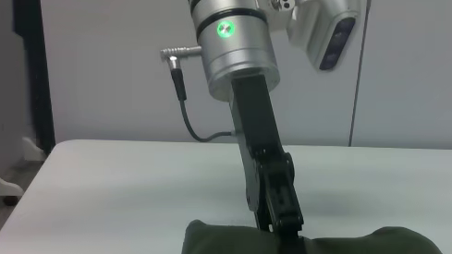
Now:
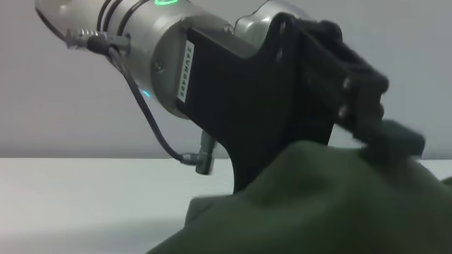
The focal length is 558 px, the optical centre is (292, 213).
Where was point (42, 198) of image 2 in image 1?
[132, 184]
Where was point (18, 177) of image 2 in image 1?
[112, 161]
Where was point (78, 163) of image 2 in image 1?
[169, 147]
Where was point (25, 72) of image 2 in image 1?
[121, 54]
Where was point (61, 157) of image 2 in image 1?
[154, 140]
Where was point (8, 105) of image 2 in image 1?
[105, 87]
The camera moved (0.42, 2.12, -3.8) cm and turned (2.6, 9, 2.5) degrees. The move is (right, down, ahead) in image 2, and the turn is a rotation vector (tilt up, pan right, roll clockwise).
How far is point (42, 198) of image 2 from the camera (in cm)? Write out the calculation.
Match in image 1: (132, 184)
Lens distortion: small
With the camera's turn undone = (132, 184) rotated by (-2.6, -9, -2.5) degrees = (31, 218)
Parallax in y = 218 − 198 = 20 px
Pixels from centre = 218 − 213 = 5 px
Depth = (focal length × move down − pixels from centre × move ahead) ÷ parallax = (558 × 2.12 − 5 × (-3.8)) ÷ 20 = (1182.96 − (-19)) ÷ 20 = 1201.96 ÷ 20 = 60.1 cm
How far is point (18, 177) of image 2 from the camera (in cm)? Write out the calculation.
Match in image 1: (112, 161)
Lens distortion: small
With the camera's turn undone = (112, 161) rotated by (-2.6, -9, -2.5) degrees = (8, 194)
Parallax in y = 194 − 177 = 17 px
Pixels from centre = 194 − 213 = -19 px
Depth = (focal length × move down − pixels from centre × move ahead) ÷ parallax = (558 × 2.12 − (-19) × (-3.8)) ÷ 17 = (1182.96 − 72.2) ÷ 17 = 1110.76 ÷ 17 = 65.3 cm
